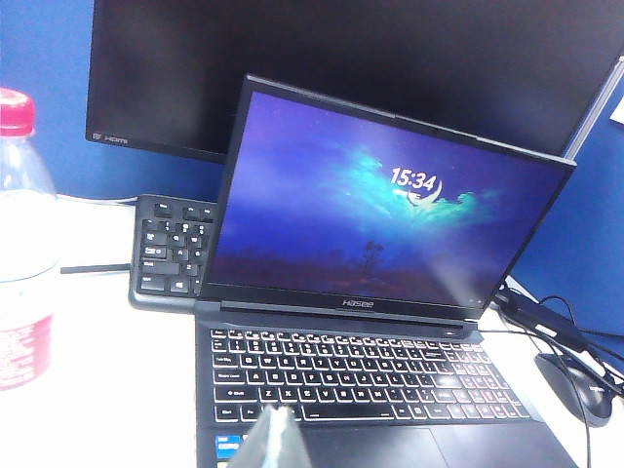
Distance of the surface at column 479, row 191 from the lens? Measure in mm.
461 mm.
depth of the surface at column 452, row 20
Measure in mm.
481 mm.
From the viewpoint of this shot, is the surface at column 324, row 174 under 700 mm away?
Yes.
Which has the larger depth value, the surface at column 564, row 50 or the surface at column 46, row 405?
The surface at column 564, row 50.
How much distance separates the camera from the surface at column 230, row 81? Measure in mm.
458 mm.
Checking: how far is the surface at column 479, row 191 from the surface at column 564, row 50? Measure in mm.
235 mm.
